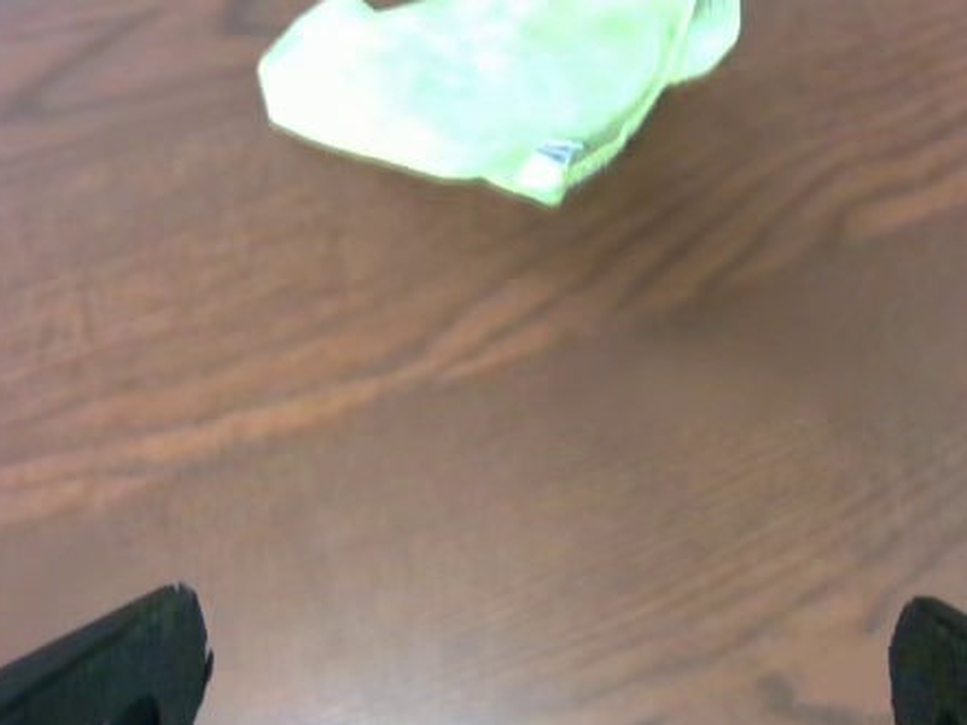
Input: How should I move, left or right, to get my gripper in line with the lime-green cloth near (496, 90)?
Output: left
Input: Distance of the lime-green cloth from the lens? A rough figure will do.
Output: 15 inches
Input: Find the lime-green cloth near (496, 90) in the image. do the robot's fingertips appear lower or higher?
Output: lower
